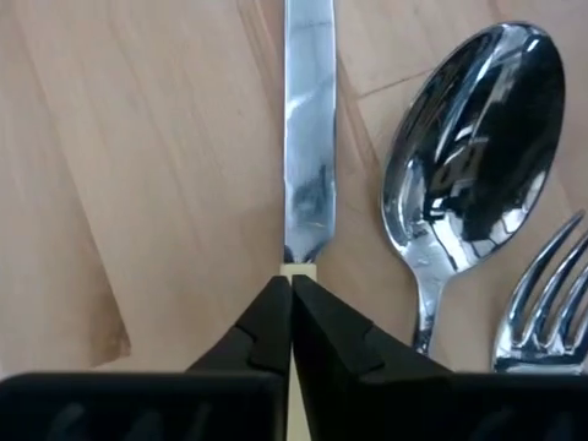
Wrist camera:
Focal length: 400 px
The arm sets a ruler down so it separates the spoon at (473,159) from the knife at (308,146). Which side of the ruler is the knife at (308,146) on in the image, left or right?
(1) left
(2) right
1

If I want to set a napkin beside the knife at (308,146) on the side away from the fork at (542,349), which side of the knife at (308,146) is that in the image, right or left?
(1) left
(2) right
1

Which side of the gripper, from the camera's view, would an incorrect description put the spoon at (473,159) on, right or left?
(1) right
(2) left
2

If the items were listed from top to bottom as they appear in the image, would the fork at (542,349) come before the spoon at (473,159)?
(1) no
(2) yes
1

